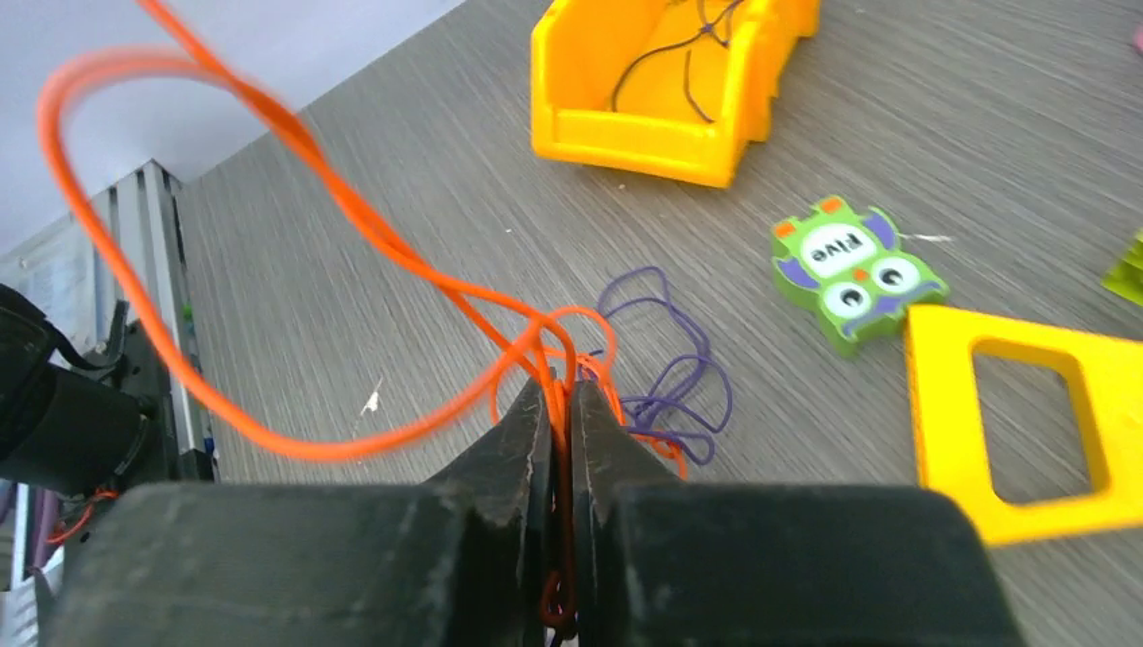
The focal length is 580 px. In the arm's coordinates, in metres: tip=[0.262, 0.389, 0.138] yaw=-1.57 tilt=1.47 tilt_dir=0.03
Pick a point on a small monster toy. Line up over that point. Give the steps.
Small monster toy: pixel (847, 275)
Where the gripper would land: (652, 518)
Gap right in the image ~ 0.097 m
Gap up in the image ~ 0.090 m
Image right, in the arm's axes = (cos(yaw), sin(yaw)) = (cos(-1.57), sin(-1.57)) = (0.001, -1.000)
Image up, in the arm's axes = (-sin(yaw), cos(yaw)) = (1.000, 0.001)
Move = gap right * image right + gap up * image up = 0.097 * (0.001, -1.000) + 0.090 * (1.000, 0.001) = (0.090, -0.097) m
New position = tip + move = (0.262, 0.389) + (0.090, -0.097) = (0.352, 0.292) m
Distance to move = sqrt(0.090**2 + (-0.097)**2) = 0.132 m
Lined up before the move (within 0.02 m)? 0.132 >= 0.02, so no
